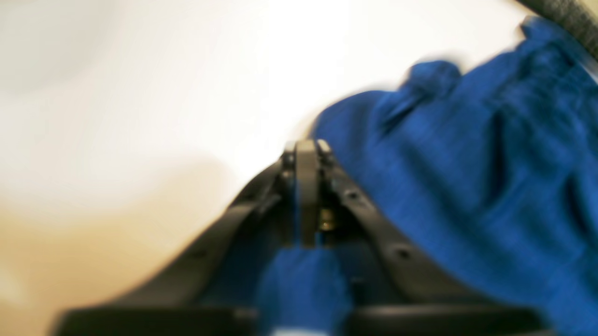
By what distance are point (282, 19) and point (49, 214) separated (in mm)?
197

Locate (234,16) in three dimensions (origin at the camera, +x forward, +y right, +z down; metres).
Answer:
(0.191, -0.053, -0.117)

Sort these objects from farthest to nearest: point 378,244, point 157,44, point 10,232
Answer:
point 157,44
point 10,232
point 378,244

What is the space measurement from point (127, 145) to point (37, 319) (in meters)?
0.092

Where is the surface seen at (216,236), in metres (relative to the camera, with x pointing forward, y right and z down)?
(0.068, -0.024, 0.018)

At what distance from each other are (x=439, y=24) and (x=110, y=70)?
0.934 feet

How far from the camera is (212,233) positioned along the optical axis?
0.069 metres

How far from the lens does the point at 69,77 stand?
150 mm

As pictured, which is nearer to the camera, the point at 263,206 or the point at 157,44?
the point at 263,206

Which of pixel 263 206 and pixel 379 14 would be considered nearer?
pixel 263 206

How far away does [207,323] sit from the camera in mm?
41

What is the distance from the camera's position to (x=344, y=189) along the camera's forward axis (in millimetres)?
89

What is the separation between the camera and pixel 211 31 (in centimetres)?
18.2

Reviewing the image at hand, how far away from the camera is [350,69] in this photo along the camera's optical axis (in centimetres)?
20.4

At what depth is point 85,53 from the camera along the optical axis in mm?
156

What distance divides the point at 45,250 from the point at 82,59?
0.374 feet

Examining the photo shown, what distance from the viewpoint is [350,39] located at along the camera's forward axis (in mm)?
214

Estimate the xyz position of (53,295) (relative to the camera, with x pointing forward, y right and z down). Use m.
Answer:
(0.118, -0.120, 0.060)

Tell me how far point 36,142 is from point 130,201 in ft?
0.199

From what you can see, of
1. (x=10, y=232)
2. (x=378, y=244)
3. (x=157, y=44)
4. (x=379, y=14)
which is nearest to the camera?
(x=378, y=244)

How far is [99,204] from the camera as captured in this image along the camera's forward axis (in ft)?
0.439

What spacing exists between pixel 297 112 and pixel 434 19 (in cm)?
18.6

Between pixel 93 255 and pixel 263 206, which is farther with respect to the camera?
pixel 93 255
